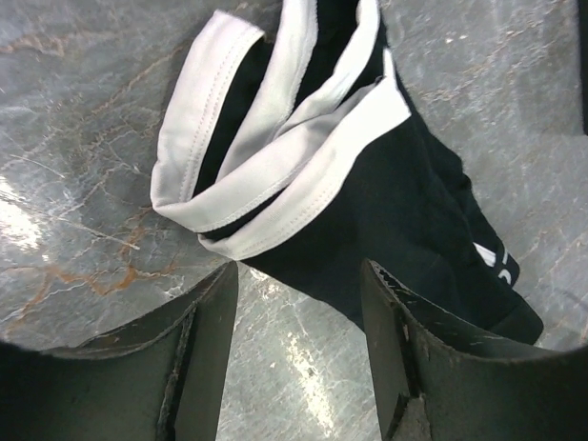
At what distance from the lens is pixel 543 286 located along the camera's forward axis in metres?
0.300

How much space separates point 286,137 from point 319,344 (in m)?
0.124

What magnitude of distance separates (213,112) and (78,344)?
104 mm

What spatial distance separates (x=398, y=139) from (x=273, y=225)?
77 mm

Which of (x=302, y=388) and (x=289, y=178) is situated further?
(x=302, y=388)

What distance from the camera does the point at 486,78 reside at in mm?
211

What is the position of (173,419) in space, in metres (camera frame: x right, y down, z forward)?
(-0.024, 0.040, 0.075)

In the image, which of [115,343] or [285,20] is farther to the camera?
[285,20]

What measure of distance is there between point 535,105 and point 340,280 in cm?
18.2

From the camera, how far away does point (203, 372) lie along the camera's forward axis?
9.7cm

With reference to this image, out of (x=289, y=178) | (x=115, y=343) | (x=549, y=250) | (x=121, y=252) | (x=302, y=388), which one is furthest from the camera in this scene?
(x=549, y=250)

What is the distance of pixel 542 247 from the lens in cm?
28.4

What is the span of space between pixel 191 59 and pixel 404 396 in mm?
123

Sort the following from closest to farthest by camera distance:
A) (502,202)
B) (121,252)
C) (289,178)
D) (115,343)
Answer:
(115,343) < (289,178) < (121,252) < (502,202)

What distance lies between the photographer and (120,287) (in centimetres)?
14.8

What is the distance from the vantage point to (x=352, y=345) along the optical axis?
21.4 centimetres

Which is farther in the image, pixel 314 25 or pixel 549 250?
pixel 549 250

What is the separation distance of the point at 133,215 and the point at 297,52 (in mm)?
86

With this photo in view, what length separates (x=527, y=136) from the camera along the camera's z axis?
24.1 centimetres

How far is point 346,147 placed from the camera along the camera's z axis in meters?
0.131

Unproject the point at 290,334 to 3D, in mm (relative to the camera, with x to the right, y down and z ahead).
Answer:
(-2, 59, 192)

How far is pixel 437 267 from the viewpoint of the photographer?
0.193 m

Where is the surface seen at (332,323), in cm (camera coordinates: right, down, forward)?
(2.1, 5.6, 20.3)
